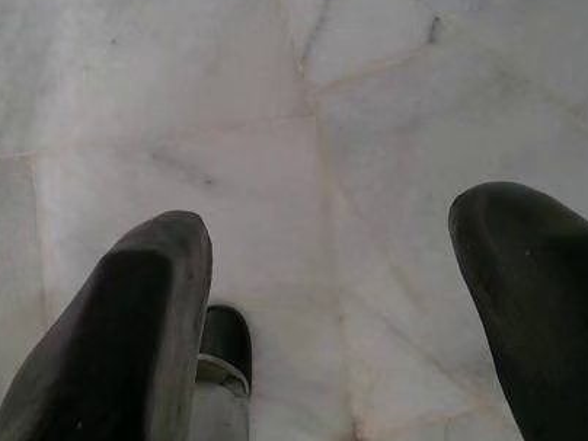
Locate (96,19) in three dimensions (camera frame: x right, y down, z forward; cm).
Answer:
(-22.4, -22.8, 64.0)

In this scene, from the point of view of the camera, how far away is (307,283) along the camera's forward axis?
0.65 m

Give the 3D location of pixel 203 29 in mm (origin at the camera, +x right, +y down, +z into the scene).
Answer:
(-103, -215, 647)

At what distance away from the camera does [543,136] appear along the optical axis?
0.67 m

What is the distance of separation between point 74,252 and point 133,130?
0.492 feet

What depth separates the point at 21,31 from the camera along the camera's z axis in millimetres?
633

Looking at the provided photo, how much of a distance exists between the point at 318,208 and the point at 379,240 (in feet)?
0.25

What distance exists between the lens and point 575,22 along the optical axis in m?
0.67

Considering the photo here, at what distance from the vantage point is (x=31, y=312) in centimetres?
62.7

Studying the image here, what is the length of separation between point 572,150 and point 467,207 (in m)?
0.65

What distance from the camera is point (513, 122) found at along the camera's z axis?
0.67 m

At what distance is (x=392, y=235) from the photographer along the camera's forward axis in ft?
2.15

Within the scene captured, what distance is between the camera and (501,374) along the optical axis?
91 millimetres

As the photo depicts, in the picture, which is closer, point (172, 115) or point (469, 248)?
point (469, 248)

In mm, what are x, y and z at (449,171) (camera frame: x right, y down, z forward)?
(170, -55, 662)

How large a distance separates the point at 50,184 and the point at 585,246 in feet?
2.09

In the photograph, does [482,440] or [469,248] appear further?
[482,440]

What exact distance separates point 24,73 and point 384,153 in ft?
1.36

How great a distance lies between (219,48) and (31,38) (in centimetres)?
21.4

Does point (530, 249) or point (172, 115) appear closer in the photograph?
point (530, 249)

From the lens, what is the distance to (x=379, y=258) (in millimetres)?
655
